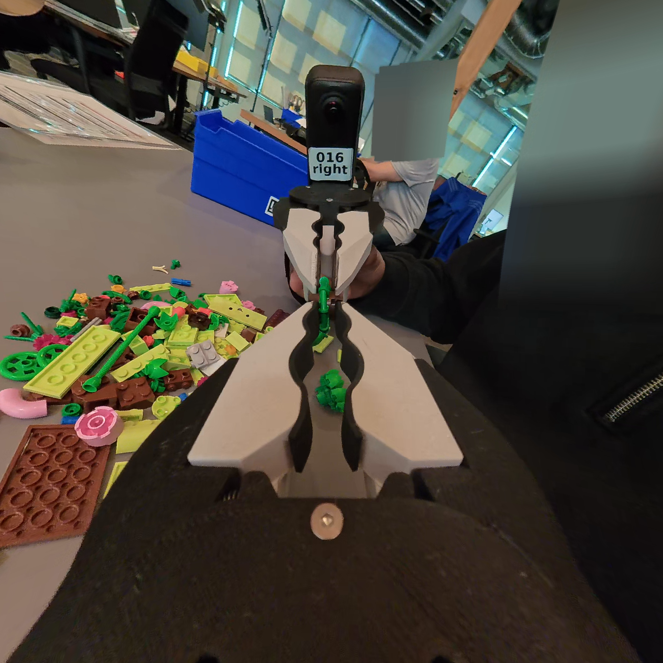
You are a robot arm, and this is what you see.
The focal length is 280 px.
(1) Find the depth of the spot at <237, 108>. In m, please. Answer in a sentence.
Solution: The depth of the spot at <237, 108> is 4.637 meters.
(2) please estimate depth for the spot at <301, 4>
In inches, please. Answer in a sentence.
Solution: The spot at <301, 4> appears at a camera distance of 189.3 inches.
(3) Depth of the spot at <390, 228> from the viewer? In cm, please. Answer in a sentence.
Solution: From where the picture was taken, the spot at <390, 228> is about 186.4 centimeters away.
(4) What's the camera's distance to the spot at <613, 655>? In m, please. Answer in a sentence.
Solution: The spot at <613, 655> appears at a camera distance of 0.040 meters.
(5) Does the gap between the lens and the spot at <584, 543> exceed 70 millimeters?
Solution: yep
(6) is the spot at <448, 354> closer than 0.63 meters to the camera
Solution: yep
